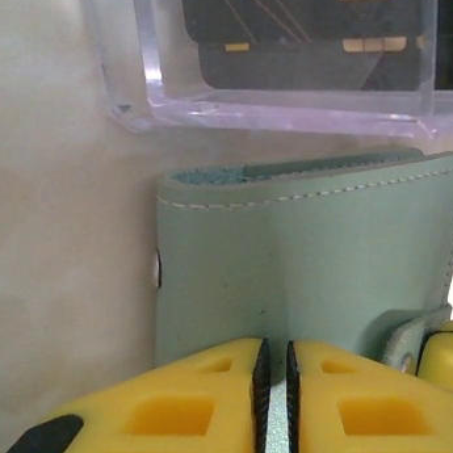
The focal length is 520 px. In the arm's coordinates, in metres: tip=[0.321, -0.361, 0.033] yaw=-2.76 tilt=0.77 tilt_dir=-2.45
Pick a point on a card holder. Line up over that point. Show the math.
Card holder: pixel (309, 250)
Where the gripper would land: (273, 360)
Offset right in the picture ~ 0.007 m
Offset up in the picture ~ 0.021 m
Picture right, in the arm's axes = (cos(yaw), sin(yaw)) = (cos(-2.76), sin(-2.76)) = (-0.928, -0.372)
Picture up, in the arm's axes = (-sin(yaw), cos(yaw)) = (0.372, -0.928)
Move = offset right * picture right + offset up * picture up = 0.007 * (-0.928, -0.372) + 0.021 * (0.372, -0.928) = (0.001, -0.022) m
Goal = tip + move = (0.321, -0.361) + (0.001, -0.022) = (0.322, -0.383) m
Distance to move = sqrt(0.001**2 + (-0.022)**2) = 0.022 m
Lined up before the move (within 0.02 m)? 0.022 >= 0.02, so no
